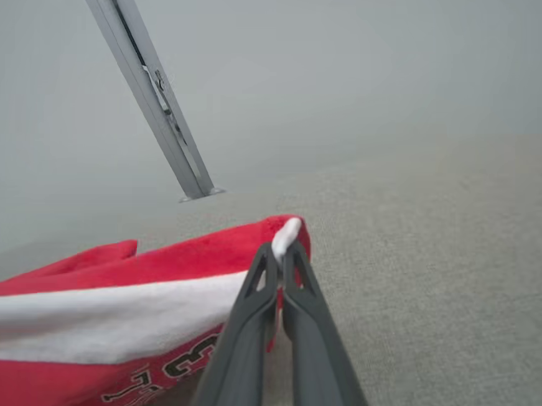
The spot at pixel 421,211 has a depth from the camera of 26 centimetres.
Of the spot at pixel 259,110 and the spot at pixel 161,355, the one with the larger depth is the spot at pixel 259,110.
A straight line from the spot at pixel 161,355 to the spot at pixel 421,211 would be 22 centimetres long.
The distance from the camera to the spot at pixel 414,316 is 18 centimetres.
From the look of it, the spot at pixel 25,318 is 13 centimetres from the camera.
In camera coordinates, the spot at pixel 95,371 has a depth of 13 centimetres.
The segment joining the spot at pixel 414,316 and the spot at pixel 175,69 has a length of 59 centimetres.
